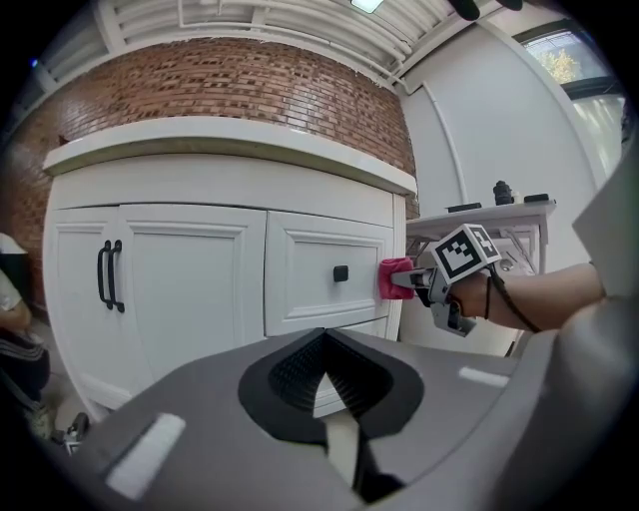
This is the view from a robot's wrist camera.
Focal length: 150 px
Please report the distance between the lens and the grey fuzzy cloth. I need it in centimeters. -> not visible
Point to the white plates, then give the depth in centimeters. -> not visible
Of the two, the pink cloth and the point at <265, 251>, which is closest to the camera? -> point at <265, 251>
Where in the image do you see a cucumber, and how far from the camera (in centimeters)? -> not visible
